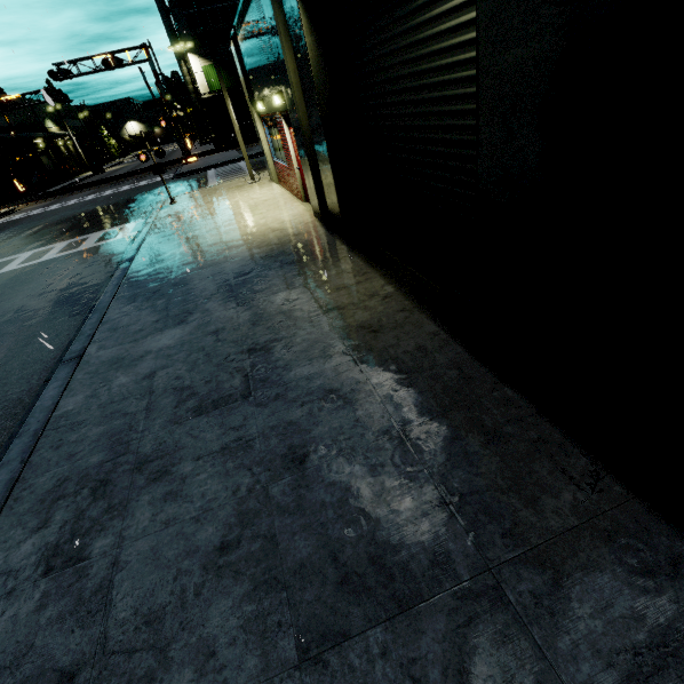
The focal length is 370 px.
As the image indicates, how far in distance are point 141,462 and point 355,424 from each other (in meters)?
2.17

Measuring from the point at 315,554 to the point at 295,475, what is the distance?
0.70 metres

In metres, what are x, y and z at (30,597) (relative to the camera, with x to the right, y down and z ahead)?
(-2.33, 1.91, 2.74)

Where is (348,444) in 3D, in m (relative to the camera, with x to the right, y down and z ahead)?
(0.06, 0.92, 3.30)

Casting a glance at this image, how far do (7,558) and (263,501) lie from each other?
220cm

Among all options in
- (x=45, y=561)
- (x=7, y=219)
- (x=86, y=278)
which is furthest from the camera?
(x=7, y=219)

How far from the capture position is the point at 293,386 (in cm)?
414

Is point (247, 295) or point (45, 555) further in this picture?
point (247, 295)

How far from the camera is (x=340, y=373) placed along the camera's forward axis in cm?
415

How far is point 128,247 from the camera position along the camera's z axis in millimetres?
12160

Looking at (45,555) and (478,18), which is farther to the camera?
(45,555)

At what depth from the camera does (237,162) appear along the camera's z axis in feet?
92.0

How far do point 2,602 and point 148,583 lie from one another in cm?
117

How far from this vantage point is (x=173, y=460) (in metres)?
3.59

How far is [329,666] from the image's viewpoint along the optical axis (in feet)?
6.75

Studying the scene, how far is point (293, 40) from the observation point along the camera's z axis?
23.1ft

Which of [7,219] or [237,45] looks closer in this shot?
[237,45]

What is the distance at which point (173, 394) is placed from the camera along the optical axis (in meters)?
4.49

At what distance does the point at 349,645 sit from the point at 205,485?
5.78 ft

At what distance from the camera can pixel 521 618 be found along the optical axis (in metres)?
2.06

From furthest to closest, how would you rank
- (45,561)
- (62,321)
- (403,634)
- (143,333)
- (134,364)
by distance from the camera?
(62,321) → (143,333) → (134,364) → (45,561) → (403,634)

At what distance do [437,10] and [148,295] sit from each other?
21.9ft

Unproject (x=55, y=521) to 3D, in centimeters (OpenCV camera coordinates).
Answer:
(-256, 160, 328)
